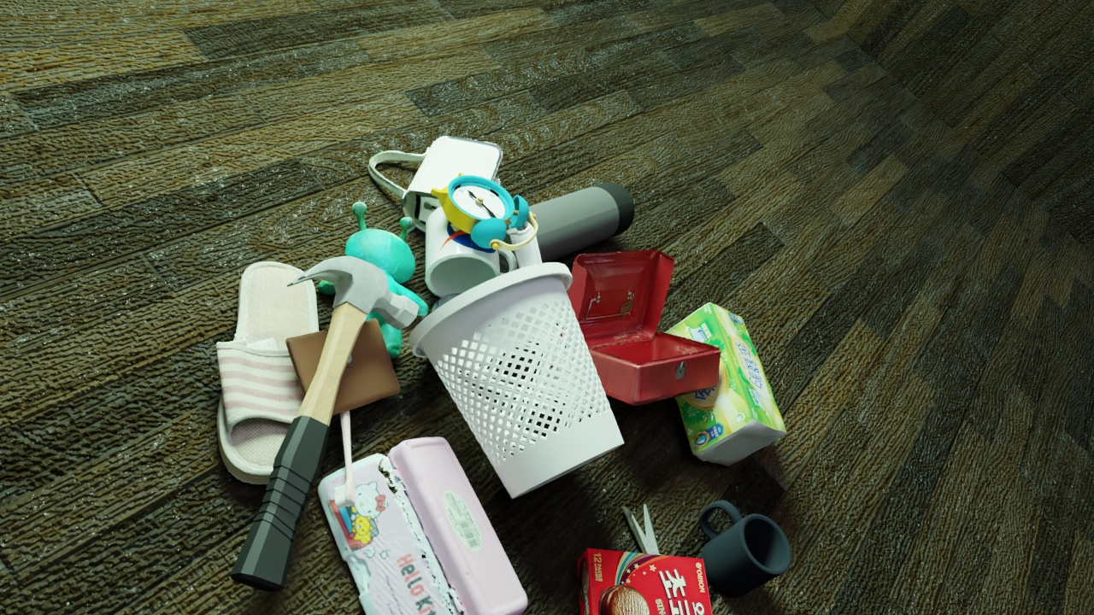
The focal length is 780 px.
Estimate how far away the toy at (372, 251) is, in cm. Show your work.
Opposite edges: (357, 201), (395, 358)
Actual span across the view ≈ 18.8 cm
Span in the image = √((395 − 357)² + (358 − 201)²) = 162 px
Depth = focal length × actual span / span in the image = 780 × 18.8 / 162 = 90.5 cm
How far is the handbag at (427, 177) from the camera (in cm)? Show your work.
Opposite edges: (403, 213), (498, 145)
Actual span across the view ≈ 15.9 cm
Span in the image = √((498 − 403)² + (213 − 145)²) = 117 px
Depth = focal length × actual span / span in the image = 780 × 15.9 / 117 = 106.0 cm
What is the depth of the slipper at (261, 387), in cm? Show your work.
Opposite edges: (284, 263), (235, 478)
Actual span across the view ≈ 22.4 cm
Span in the image = √((284 − 235)² + (478 − 263)²) = 221 px
Depth = focal length × actual span / span in the image = 780 × 22.4 / 221 = 79.1 cm
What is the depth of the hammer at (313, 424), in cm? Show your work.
Opposite edges: (381, 269), (231, 576)
Actual span across the view ≈ 32.2 cm
Span in the image = √((381 − 231)² + (576 − 269)²) = 342 px
Depth = focal length × actual span / span in the image = 780 × 32.2 / 342 = 73.4 cm
